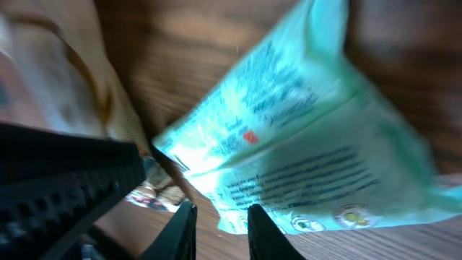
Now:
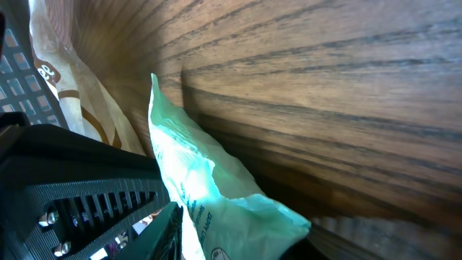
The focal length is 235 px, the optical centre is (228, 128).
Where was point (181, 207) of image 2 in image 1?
moved
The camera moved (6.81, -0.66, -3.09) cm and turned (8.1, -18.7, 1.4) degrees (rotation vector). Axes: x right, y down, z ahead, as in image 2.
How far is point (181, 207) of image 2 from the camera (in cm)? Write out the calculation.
In image 1: it moved, so can't triangulate
Depth ~ 9.4 cm
